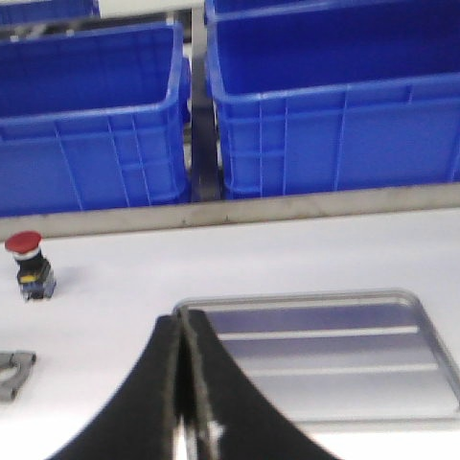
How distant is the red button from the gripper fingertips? 17 inches
